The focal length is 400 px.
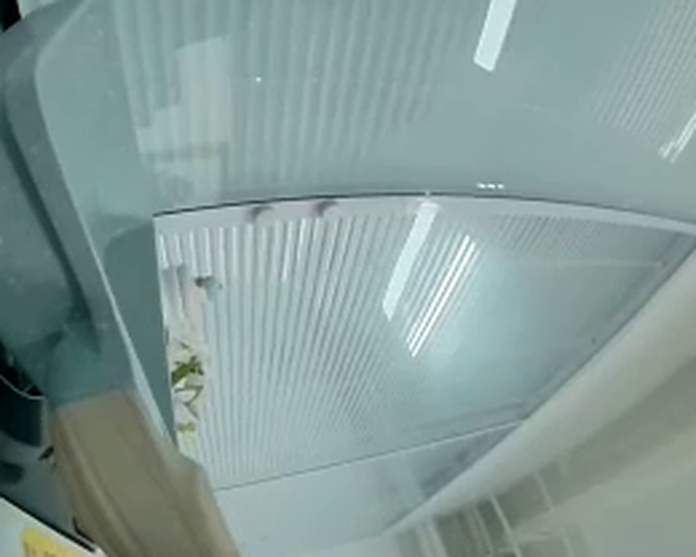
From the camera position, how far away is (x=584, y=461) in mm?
2697

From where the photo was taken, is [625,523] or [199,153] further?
[625,523]

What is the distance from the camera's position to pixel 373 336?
3.046 ft

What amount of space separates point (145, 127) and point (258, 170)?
0.513 feet

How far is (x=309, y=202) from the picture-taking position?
615 mm

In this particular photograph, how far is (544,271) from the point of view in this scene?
100.4 centimetres

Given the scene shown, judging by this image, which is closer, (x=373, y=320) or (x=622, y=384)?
(x=373, y=320)

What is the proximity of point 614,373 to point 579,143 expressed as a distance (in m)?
1.420

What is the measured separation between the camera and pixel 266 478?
131.6 centimetres

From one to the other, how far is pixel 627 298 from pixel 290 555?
2.994 meters

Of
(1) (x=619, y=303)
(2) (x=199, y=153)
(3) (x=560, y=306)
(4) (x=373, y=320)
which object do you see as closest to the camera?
(2) (x=199, y=153)

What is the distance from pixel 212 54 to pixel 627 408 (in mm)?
3001

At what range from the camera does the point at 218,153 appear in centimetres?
52.2

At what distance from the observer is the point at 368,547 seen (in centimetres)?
317.3

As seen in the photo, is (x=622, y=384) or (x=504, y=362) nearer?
(x=504, y=362)

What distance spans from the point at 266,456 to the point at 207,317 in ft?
2.323

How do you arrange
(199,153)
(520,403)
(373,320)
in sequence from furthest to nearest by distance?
(520,403) > (373,320) > (199,153)

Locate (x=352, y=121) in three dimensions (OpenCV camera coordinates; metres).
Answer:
(0.009, -0.211, 0.569)

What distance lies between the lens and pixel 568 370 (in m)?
1.586

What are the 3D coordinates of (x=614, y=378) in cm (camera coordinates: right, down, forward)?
(128.0, 39.1, 180.1)

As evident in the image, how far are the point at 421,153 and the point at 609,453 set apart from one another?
2891mm

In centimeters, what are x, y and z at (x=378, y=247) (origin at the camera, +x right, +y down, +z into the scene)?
(5.4, -5.4, 74.3)

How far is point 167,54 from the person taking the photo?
1.387 feet
